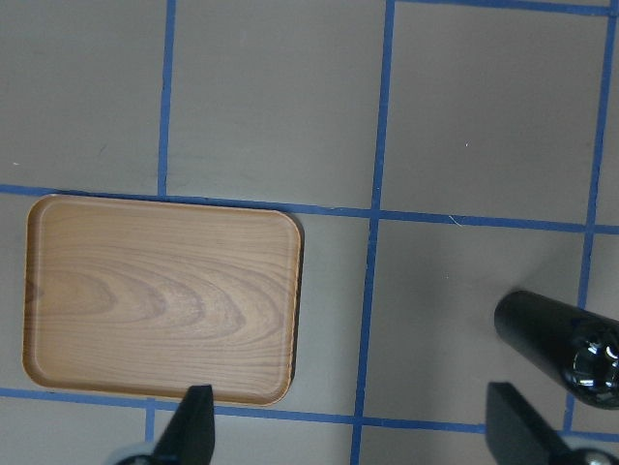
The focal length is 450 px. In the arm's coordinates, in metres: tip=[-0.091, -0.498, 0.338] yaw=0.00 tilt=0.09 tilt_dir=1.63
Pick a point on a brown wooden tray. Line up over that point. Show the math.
Brown wooden tray: pixel (156, 297)
Going straight down, the gripper lands at: (327, 278)
Gap right in the image: about -0.197 m
Gap up in the image: about -0.018 m
Image right, in the arm's axes = (cos(yaw), sin(yaw)) = (cos(0.00), sin(0.00)) = (1.000, 0.000)
Image up, in the arm's axes = (-sin(yaw), cos(yaw)) = (0.000, 1.000)
Move = gap right * image right + gap up * image up = -0.197 * (1.000, 0.000) + (-0.018) * (0.000, 1.000) = (-0.197, -0.018) m
Target = tip + move = (-0.091, -0.498) + (-0.197, -0.018) = (-0.288, -0.516) m
Distance to move = sqrt((-0.197)^2 + (-0.018)^2) = 0.198 m
Lined up to begin with (within 0.02 m)? 0.198 >= 0.02, so no
